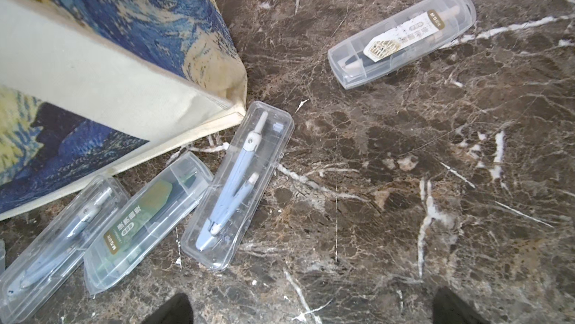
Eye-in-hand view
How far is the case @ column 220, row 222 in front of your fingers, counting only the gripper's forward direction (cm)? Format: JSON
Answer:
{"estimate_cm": 10.5}
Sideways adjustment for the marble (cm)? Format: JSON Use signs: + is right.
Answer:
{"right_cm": 13.1}
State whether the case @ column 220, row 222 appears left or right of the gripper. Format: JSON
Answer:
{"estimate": "left"}
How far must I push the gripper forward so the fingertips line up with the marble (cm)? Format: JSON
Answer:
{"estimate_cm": 11.3}
